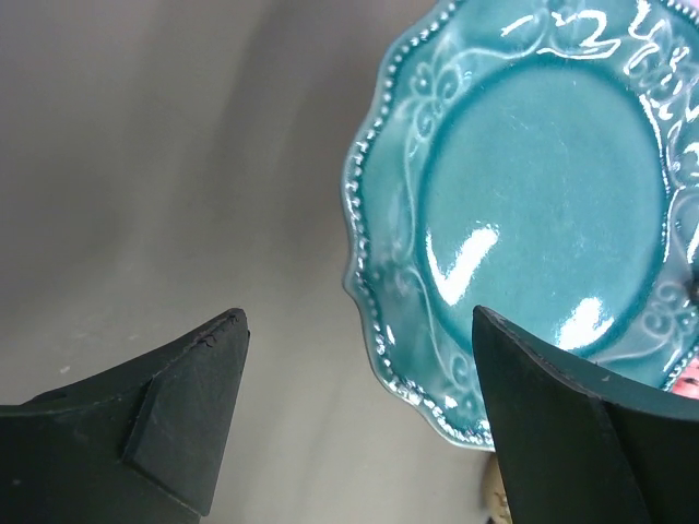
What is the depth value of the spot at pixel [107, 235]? 15.9 centimetres
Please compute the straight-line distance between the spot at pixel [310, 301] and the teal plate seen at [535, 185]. 13.7 centimetres
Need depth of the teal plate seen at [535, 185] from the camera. 18.1 centimetres
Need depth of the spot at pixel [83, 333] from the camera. 15.6 centimetres
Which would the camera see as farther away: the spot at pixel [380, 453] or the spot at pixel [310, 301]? The spot at pixel [380, 453]
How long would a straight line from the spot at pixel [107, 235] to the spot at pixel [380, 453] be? 25.8 centimetres
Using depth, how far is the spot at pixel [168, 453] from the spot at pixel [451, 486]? 42.1 centimetres
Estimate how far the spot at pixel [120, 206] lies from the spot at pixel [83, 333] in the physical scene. 4.9 centimetres
